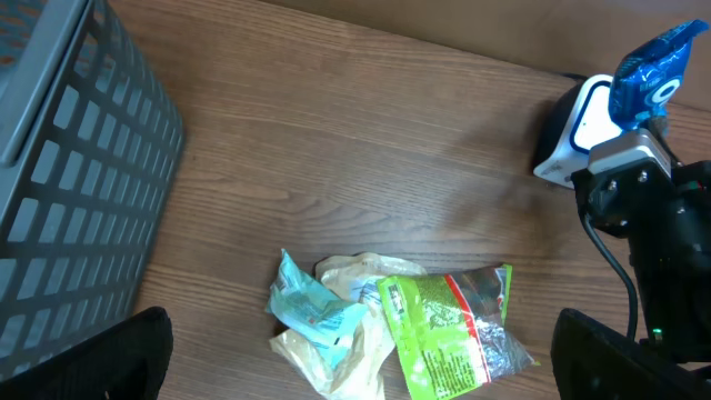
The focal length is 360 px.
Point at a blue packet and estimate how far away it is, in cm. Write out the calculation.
Position in the image: (648, 79)
Edges: (625, 56), (680, 84)
Apparent span = sqrt((680 - 625)**2 + (84 - 56)**2) = 62 px
True span ~ 4.7 cm
Distance = focal length * true span / apparent span = 360 * 4.7 / 62 = 27.3 cm
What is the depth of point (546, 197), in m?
0.485
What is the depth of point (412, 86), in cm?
49.5
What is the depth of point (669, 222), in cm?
28.1
